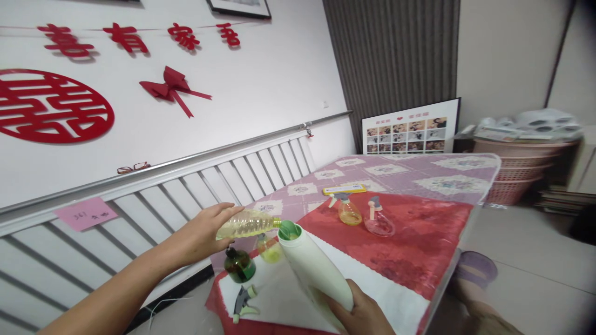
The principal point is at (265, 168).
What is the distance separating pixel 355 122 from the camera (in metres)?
1.519

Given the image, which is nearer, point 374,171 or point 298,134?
point 374,171

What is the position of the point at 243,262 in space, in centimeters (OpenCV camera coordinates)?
(-7.2, 41.2, 48.4)

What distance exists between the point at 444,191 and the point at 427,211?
0.194m

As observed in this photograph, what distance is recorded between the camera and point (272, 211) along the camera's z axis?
83.2 cm

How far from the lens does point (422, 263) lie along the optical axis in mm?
375

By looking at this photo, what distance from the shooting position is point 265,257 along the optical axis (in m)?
0.519

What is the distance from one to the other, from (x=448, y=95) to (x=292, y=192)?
1.330m

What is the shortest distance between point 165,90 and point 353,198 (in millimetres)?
1154

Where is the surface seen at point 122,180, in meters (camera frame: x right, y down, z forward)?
(-0.667, 0.073, 0.682)

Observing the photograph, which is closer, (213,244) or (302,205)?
(213,244)

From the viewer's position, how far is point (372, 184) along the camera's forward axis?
0.816 meters

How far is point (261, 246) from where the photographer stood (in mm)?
509

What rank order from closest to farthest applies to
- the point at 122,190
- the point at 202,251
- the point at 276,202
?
the point at 202,251, the point at 122,190, the point at 276,202

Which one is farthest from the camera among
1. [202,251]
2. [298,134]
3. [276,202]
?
[298,134]

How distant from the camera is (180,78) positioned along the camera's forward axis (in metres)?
0.715

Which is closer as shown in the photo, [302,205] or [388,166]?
[302,205]

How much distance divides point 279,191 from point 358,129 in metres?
1.227

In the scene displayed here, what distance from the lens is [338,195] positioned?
0.535 m

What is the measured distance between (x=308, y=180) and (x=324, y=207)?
0.427 m

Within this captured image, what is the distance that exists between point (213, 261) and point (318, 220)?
19.35 inches

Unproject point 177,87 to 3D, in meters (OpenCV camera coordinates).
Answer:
(-0.454, -0.552, 0.754)

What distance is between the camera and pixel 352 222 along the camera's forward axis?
0.564 meters
